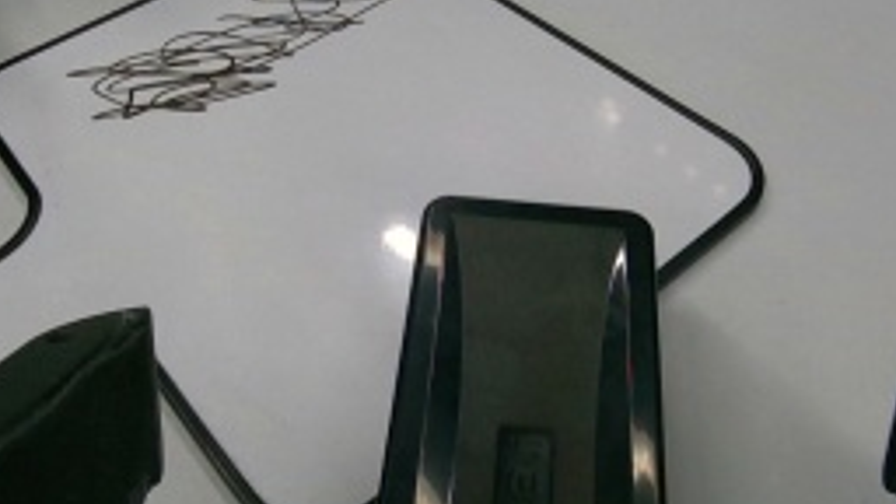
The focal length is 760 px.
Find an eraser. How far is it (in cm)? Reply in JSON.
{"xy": [519, 449], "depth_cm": 13.3}
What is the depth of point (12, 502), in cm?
6.3
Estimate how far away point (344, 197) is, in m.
0.209
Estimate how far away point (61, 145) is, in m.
0.230
